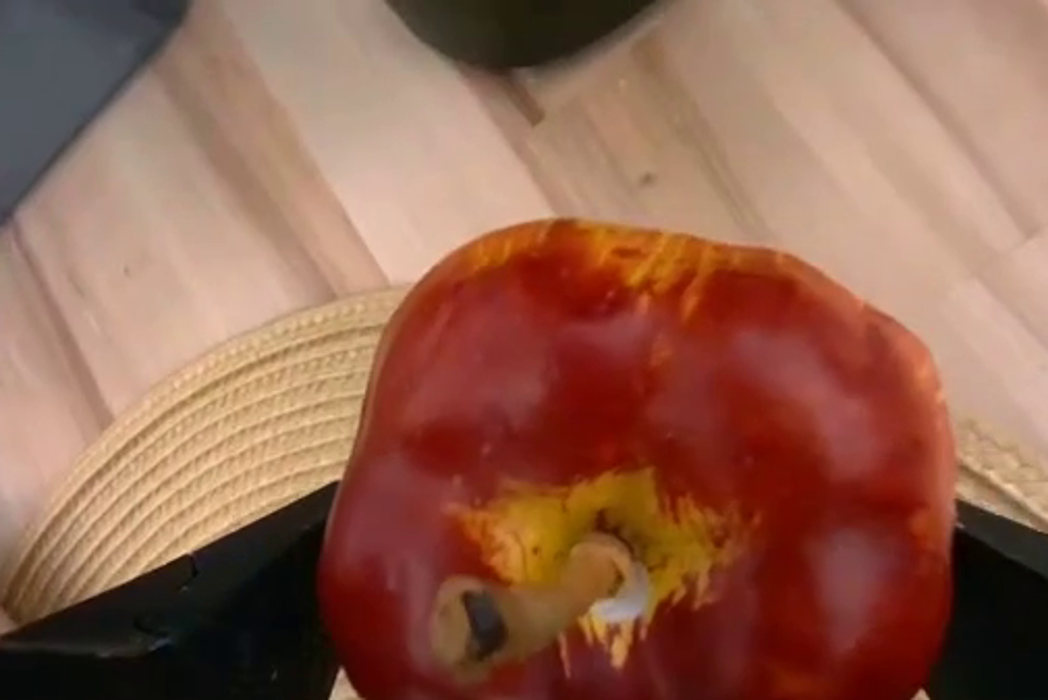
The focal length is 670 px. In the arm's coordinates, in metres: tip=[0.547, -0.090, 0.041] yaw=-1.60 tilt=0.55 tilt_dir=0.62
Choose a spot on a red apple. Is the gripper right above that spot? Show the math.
Red apple: pixel (669, 458)
Going straight down, the gripper lands at: (621, 493)
Gap right in the image ~ 0.017 m
Gap up in the image ~ 0.007 m
Image right, in the arm's axes = (cos(yaw), sin(yaw)) = (cos(-1.60), sin(-1.60)) = (-0.029, -1.000)
Image up, in the arm's axes = (-sin(yaw), cos(yaw)) = (1.000, -0.029)
Move = gap right * image right + gap up * image up = 0.017 * (-0.029, -1.000) + 0.007 * (1.000, -0.029) = (0.007, -0.017) m
New position = tip + move = (0.547, -0.090) + (0.007, -0.017) = (0.554, -0.107) m
Distance to move = sqrt(0.007**2 + (-0.017)**2) = 0.018 m
Lined up (within 0.02 m)? 0.018 < 0.02, so yes
